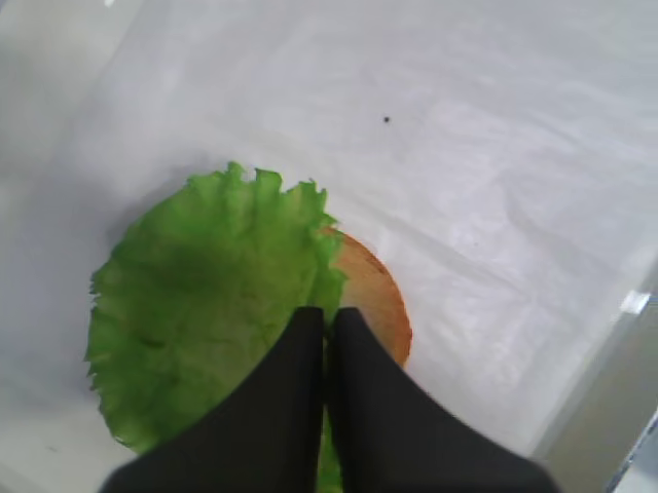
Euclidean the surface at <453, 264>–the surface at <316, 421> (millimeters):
98
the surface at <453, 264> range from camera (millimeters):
181
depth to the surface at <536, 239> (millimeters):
180
